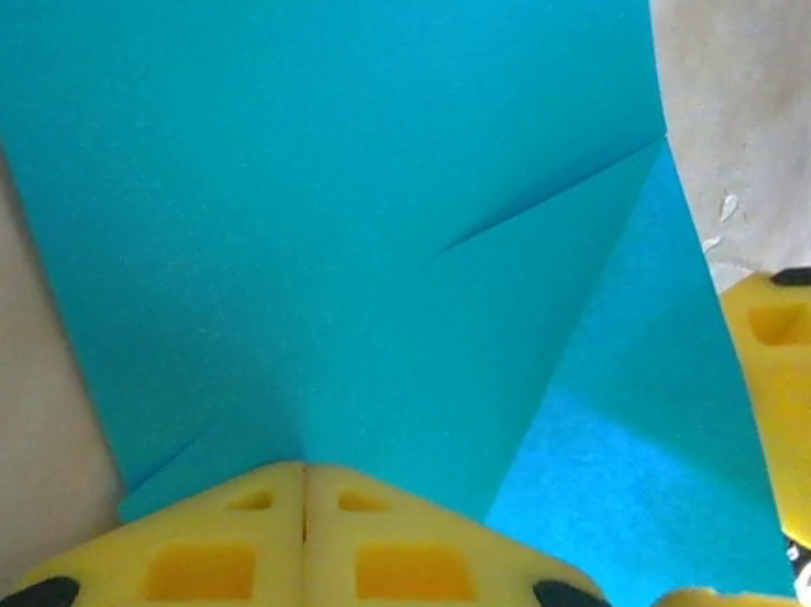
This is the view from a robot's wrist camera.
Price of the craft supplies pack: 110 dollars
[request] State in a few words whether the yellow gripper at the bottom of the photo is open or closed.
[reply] It looks closed.
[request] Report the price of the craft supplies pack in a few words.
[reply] 110 dollars
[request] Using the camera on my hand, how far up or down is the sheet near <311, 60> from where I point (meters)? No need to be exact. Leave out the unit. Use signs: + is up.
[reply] 0.05
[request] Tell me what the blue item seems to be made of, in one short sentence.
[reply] It seems to be made of paper or thin card.
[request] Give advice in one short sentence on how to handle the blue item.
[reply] Hold it gently so that it doesn't tear or pick up extra creases.
